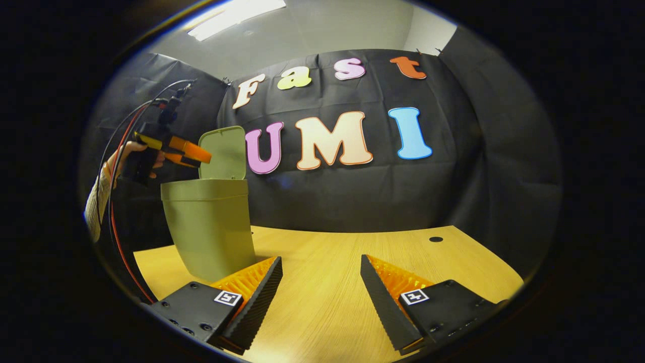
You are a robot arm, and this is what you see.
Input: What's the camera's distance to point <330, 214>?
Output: approx. 79.1 cm
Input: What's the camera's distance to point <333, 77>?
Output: approx. 78.3 cm
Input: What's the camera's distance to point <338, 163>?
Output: approx. 77.0 cm
